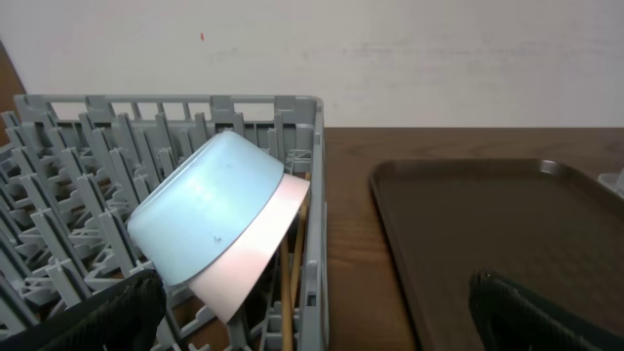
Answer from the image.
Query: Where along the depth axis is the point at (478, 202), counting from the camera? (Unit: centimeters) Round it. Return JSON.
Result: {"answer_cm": 40}
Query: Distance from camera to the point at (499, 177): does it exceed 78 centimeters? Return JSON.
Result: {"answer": false}
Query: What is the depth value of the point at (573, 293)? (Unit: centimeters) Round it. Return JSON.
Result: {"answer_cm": 28}
